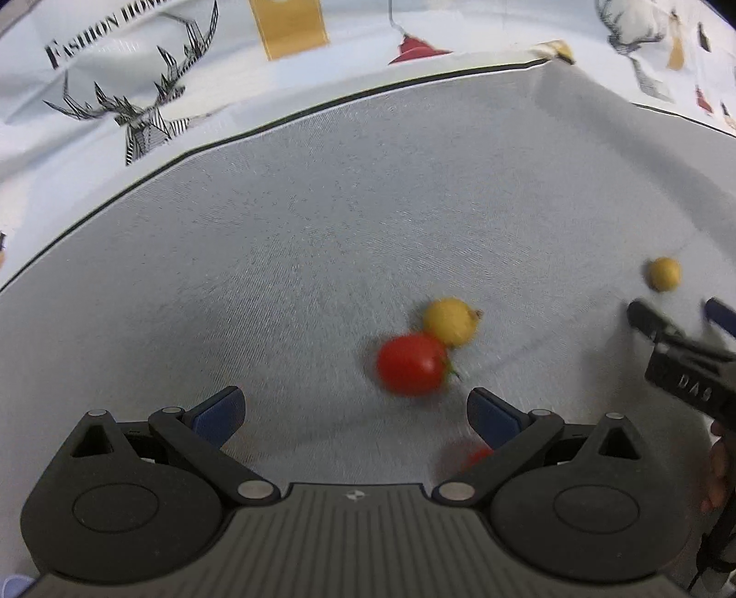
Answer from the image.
Measured from the grey woven cloth seen at (261,267), is the glossy red tomato seen at (412,364) up or down in the camera frame?
(A) down
(B) up
(A) down
Is the glossy red tomato seen at (412,364) too wide for gripper fingers that max out at 5.3cm?
(A) No
(B) Yes
(A) No
Looking at the picture, would you say the grey woven cloth seen at (261,267) is left or right of the glossy red tomato seen at (412,364)?
(A) right
(B) left
(B) left
